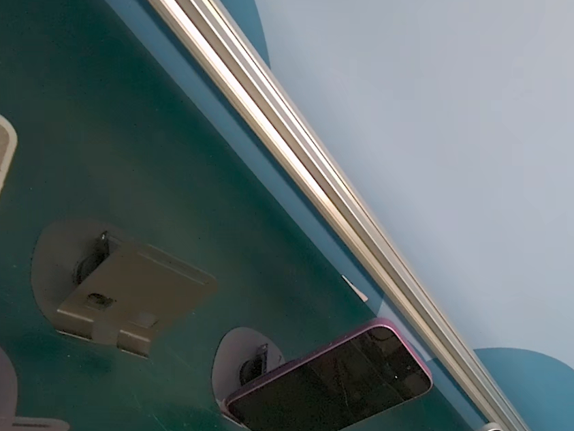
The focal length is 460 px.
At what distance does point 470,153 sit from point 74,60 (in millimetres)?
321

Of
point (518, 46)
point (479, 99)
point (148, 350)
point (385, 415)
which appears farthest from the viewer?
point (385, 415)

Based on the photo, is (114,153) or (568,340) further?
(568,340)

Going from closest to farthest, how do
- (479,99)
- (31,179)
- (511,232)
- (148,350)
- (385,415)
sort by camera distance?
(148,350)
(31,179)
(479,99)
(511,232)
(385,415)

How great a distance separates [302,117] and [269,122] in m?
0.03

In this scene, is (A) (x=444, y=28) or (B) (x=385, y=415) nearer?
(A) (x=444, y=28)

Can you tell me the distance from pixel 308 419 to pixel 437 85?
0.27m

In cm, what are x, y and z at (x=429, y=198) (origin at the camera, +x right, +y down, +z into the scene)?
(14.5, -1.4, 45.9)

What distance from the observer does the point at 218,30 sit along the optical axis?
381 millimetres

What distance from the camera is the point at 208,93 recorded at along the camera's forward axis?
18.29 inches

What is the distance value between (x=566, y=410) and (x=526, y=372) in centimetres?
11.0

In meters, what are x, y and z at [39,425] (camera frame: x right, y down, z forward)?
(-0.097, 0.078, 0.187)

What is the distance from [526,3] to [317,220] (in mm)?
261

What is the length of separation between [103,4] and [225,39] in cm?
11.5

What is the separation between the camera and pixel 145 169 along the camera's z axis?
39.9cm

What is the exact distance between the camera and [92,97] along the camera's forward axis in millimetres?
392

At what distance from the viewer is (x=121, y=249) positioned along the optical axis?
0.25 m

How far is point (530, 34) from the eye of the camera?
1.162ft

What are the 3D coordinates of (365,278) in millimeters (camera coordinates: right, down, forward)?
(95, 73, 542)

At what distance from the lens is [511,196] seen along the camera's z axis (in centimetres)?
43.0

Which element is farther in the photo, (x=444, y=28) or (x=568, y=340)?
(x=568, y=340)

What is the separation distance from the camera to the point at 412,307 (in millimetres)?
485

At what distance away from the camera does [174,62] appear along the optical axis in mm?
456
